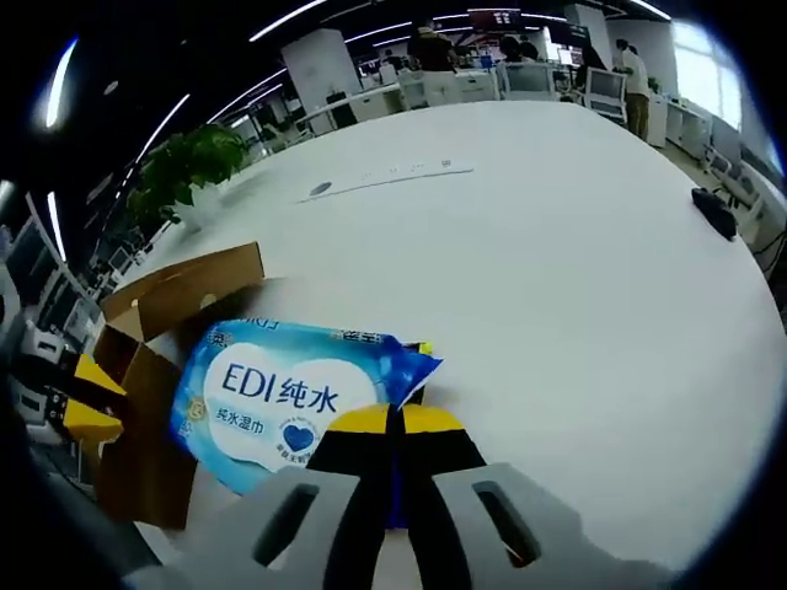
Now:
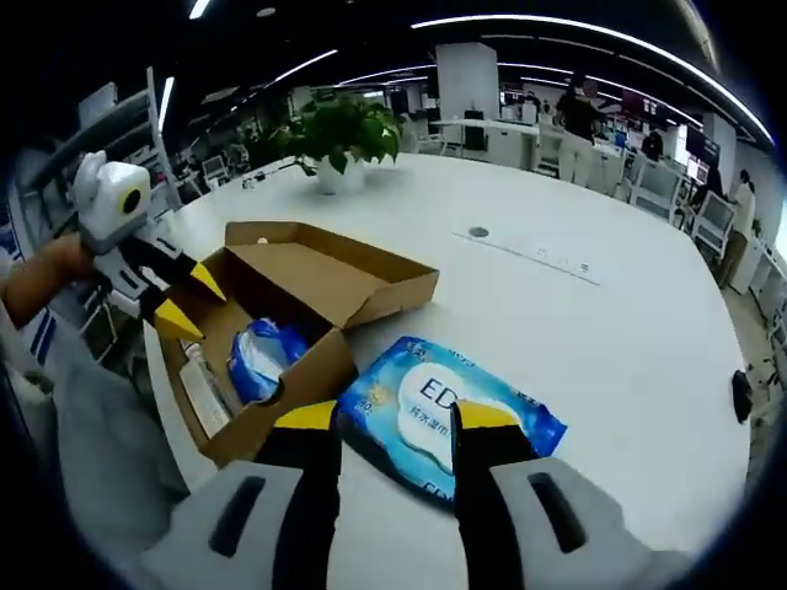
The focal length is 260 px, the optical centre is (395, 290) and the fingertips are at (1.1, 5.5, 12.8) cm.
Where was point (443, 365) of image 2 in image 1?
[243, 342]
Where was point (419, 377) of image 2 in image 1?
[220, 369]
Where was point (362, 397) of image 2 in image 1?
[183, 418]
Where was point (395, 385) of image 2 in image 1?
[201, 389]
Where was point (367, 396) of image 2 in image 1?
[187, 415]
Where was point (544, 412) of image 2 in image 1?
[396, 346]
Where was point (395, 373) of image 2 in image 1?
[201, 375]
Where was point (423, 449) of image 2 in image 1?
[244, 459]
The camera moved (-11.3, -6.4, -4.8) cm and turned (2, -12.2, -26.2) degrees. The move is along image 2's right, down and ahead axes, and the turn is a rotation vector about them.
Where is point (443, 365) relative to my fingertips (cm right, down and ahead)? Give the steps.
Same point in image 1: (243, 342)
Lens distortion: too large to triangulate
Estimated depth ≈ 21.5 cm
Right of the camera ≈ 4.2 cm
Down from the camera ≈ 6.5 cm
From the fingertips = (right, down, depth) - fingertips = (4.2, 6.5, 21.5) - (1.1, 5.5, 12.8) = (3.1, 1.0, 8.7) cm
Would closing now pinch that exact spot? no
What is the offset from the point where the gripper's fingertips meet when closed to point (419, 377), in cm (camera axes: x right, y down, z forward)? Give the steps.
Same point in image 1: (220, 369)
Lens distortion: too large to triangulate
Estimated depth ≈ 20.6 cm
Right of the camera ≈ 2.1 cm
Down from the camera ≈ 7.3 cm
From the fingertips = (right, down, depth) - fingertips = (2.1, 7.3, 20.6) - (1.1, 5.5, 12.8) = (1.0, 1.8, 7.8) cm
Would closing now pinch that exact spot? no
